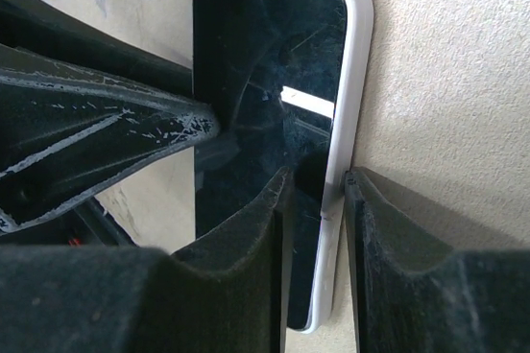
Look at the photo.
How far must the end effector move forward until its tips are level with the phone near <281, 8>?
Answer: 3.7 centimeters
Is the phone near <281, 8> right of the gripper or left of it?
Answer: left
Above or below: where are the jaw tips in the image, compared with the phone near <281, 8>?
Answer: below
